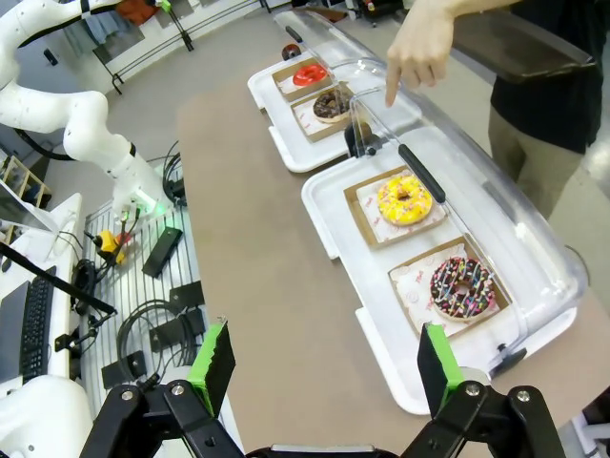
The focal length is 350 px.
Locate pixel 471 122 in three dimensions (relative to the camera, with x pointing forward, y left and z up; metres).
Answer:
(1.778, -0.951, 0.652)

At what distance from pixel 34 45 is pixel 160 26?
1.28 metres

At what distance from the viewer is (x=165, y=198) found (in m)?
0.99

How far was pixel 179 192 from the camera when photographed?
0.98 metres

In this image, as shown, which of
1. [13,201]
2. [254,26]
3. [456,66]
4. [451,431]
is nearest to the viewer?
[451,431]

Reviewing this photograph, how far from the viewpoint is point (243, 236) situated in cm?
66.2

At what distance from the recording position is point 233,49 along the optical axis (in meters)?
2.64

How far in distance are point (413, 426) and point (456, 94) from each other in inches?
80.72

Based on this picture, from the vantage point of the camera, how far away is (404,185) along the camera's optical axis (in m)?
0.57

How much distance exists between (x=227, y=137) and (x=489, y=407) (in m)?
0.85

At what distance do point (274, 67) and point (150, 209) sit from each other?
559mm

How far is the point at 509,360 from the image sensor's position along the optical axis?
1.195 ft

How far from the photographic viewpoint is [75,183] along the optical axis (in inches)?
96.60

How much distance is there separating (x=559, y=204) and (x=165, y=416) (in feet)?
5.97

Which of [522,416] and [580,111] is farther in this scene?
[580,111]

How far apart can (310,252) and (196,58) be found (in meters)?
2.92

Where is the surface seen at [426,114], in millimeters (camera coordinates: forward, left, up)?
(455, -171, 173)

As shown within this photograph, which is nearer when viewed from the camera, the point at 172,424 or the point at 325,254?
the point at 172,424

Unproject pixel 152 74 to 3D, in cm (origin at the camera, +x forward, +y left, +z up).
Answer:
(294.1, 151.8, 158.3)

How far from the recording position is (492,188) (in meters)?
0.37

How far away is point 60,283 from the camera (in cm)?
60.4

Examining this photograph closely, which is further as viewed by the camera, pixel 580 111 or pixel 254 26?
pixel 254 26

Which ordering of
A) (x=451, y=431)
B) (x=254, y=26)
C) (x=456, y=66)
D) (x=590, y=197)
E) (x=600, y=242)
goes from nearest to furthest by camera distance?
(x=451, y=431)
(x=600, y=242)
(x=590, y=197)
(x=456, y=66)
(x=254, y=26)
